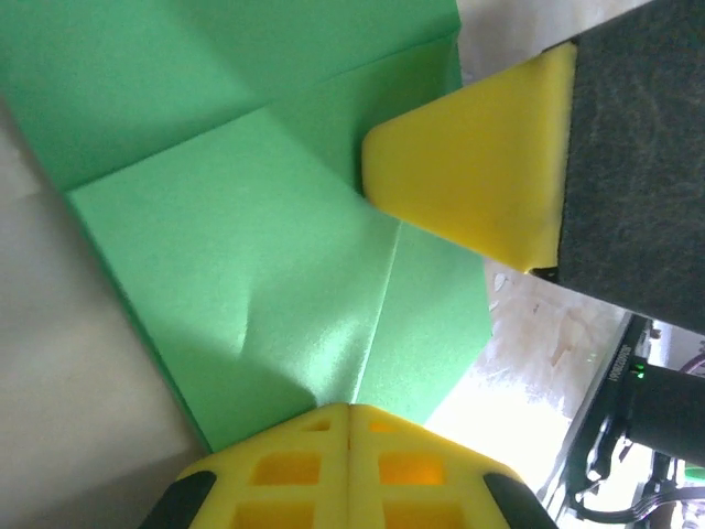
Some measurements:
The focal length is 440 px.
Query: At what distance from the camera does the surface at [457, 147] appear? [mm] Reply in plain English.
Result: 71 millimetres.
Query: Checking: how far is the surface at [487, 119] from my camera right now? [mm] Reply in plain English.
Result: 67 millimetres from the camera.
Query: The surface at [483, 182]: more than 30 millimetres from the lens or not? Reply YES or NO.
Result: YES
